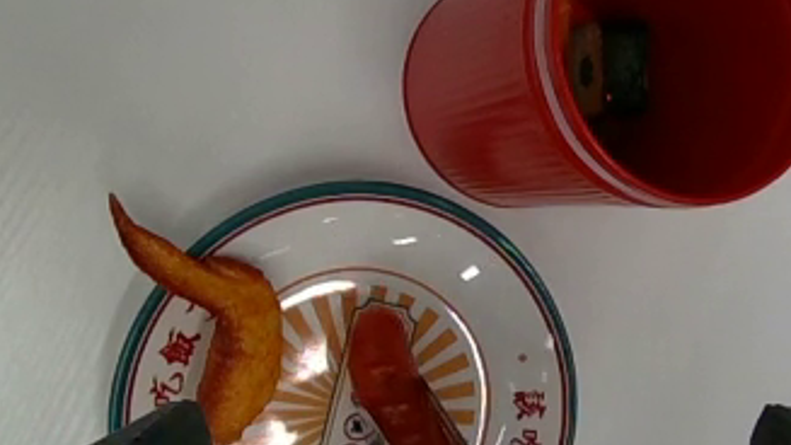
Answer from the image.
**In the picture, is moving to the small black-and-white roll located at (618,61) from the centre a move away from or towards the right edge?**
towards

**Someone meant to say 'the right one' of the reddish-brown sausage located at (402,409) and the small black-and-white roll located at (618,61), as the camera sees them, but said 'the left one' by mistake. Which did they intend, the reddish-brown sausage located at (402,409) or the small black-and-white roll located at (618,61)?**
the small black-and-white roll

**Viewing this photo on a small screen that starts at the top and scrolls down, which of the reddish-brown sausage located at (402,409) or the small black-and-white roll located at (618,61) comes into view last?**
the reddish-brown sausage

